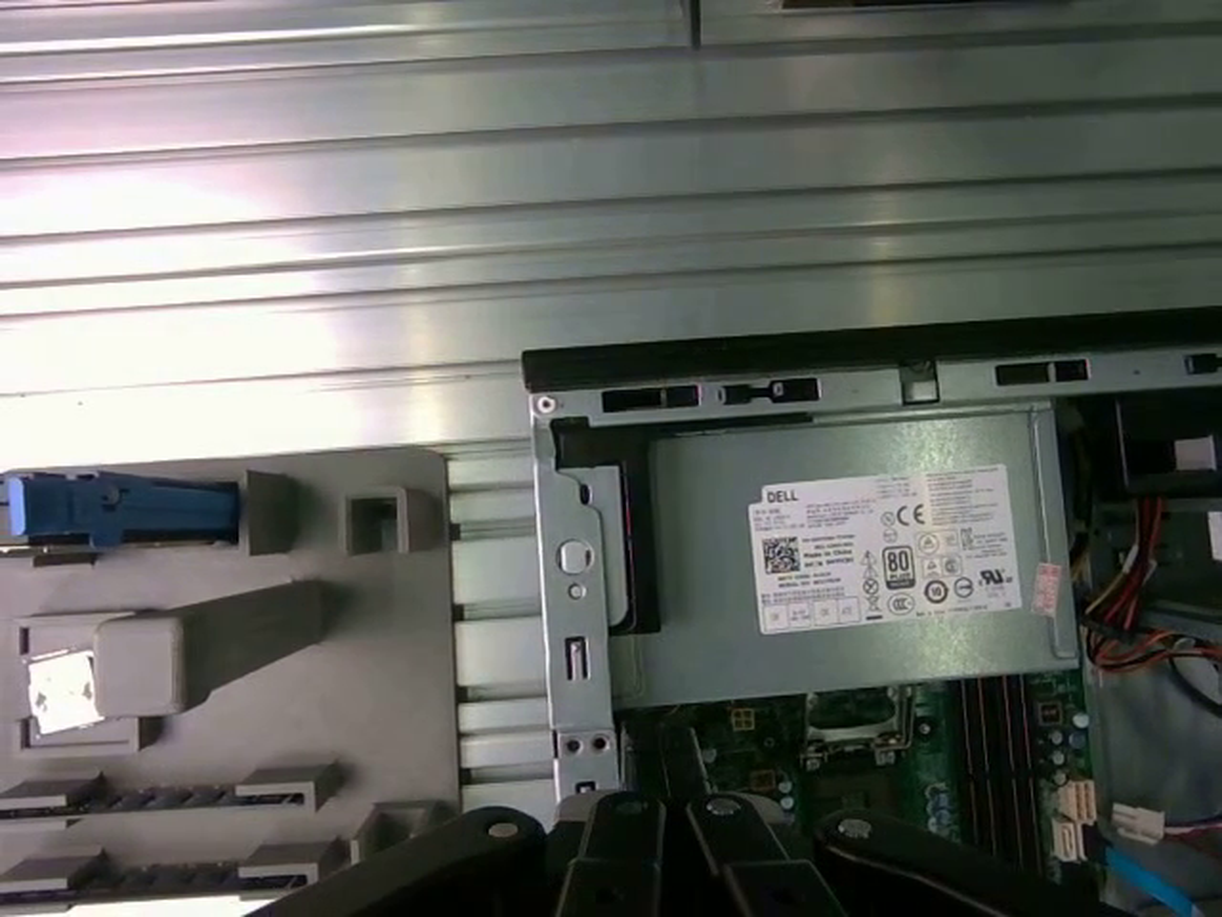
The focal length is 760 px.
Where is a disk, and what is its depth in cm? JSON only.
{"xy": [119, 505], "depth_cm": 24.7}
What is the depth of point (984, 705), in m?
0.352
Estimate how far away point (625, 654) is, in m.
0.214
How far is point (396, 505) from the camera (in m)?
0.347
